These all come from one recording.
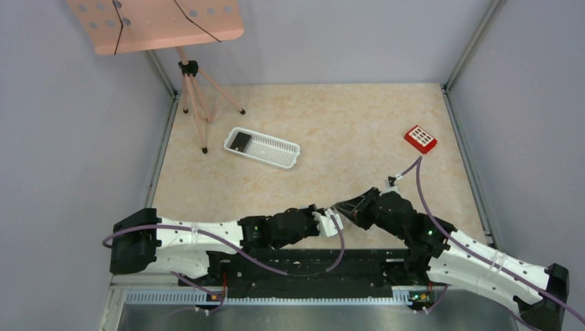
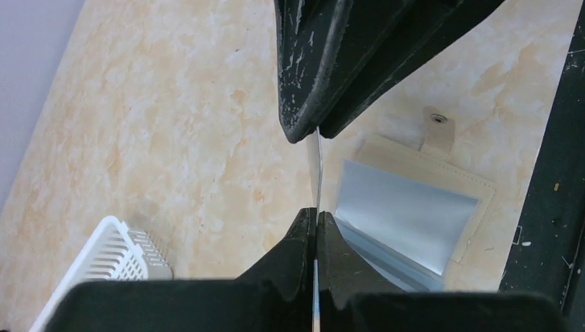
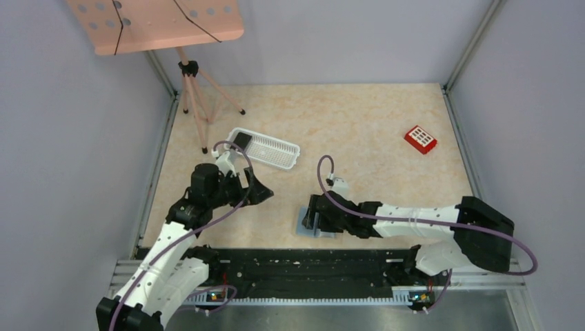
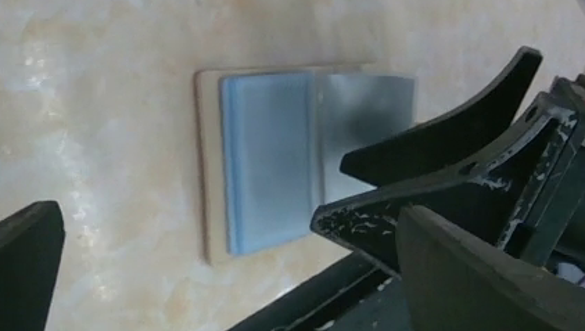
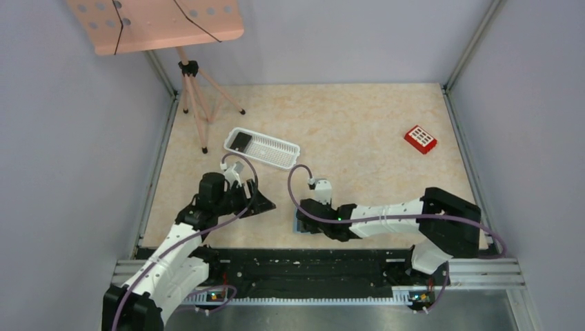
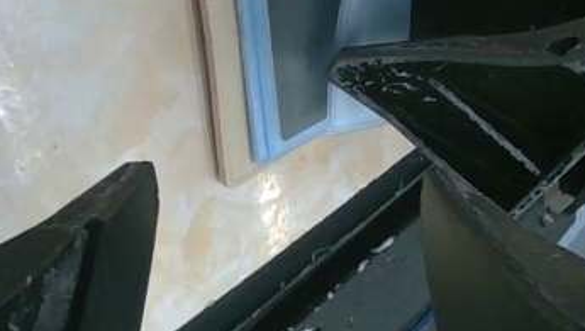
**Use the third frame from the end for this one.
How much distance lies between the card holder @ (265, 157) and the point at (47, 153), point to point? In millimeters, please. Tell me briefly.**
The distance is about 121 millimetres.

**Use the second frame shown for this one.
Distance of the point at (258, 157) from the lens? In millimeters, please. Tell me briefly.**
Depth: 339 millimetres.

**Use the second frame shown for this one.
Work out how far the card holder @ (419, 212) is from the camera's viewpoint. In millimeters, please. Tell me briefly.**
About 227 millimetres.

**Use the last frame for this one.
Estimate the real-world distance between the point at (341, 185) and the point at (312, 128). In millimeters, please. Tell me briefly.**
Estimated: 44 millimetres.

